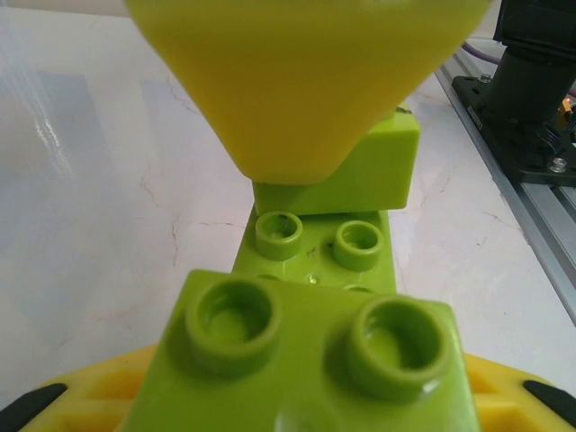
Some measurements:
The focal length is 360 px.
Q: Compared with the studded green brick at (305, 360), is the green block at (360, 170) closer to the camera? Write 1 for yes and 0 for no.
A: 0
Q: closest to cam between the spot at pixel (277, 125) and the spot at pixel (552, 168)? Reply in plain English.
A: the spot at pixel (277, 125)
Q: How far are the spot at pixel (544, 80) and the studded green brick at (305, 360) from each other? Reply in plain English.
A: Roughly 35.7 cm.
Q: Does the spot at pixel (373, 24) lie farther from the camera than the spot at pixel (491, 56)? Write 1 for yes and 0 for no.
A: 0
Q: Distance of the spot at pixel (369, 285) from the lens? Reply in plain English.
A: Depth: 6.8 cm.
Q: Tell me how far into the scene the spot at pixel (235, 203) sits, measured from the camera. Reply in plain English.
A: Maybe 24.3 cm.
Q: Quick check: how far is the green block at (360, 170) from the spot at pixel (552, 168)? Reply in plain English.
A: About 29.2 cm.
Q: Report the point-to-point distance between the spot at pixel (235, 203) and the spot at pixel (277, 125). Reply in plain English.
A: approx 19.8 cm
